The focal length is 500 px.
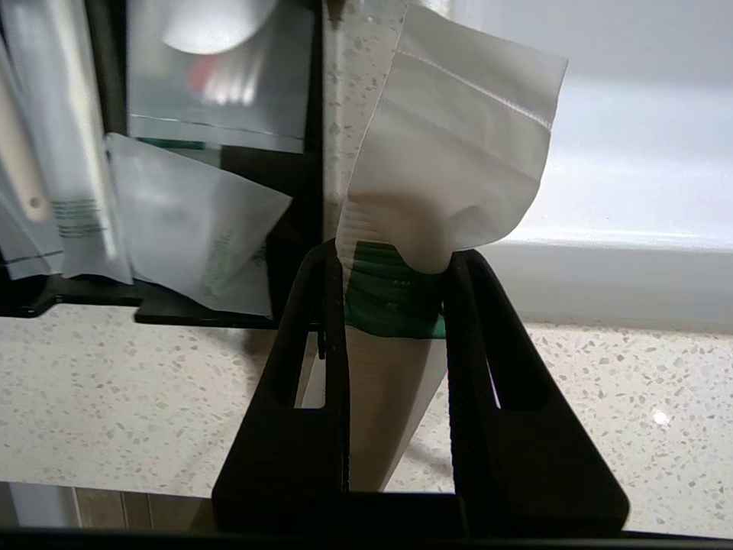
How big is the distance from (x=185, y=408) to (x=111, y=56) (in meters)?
0.184

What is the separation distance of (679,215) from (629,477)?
6.77 inches

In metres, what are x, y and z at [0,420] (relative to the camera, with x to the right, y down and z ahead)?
(-0.218, 0.086, 0.285)

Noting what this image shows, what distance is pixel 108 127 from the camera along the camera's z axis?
0.674 feet

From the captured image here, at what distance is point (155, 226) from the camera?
0.204 meters

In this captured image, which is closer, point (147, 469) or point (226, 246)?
point (226, 246)

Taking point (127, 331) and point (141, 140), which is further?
point (127, 331)

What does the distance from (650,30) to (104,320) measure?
352mm

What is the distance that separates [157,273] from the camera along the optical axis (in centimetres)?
21.1

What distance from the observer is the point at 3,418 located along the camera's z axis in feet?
0.933

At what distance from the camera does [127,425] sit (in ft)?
0.930

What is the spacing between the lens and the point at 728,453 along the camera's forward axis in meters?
0.278

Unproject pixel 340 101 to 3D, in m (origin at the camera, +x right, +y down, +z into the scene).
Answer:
(-0.012, -0.077, 0.221)

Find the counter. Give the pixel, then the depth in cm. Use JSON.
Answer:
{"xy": [54, 397], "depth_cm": 27.9}

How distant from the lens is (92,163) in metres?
0.210

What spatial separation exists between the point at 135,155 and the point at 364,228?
125 mm

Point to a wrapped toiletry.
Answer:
(450,144)

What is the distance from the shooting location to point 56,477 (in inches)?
11.73

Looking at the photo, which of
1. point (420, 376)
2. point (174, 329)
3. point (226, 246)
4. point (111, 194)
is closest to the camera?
point (420, 376)
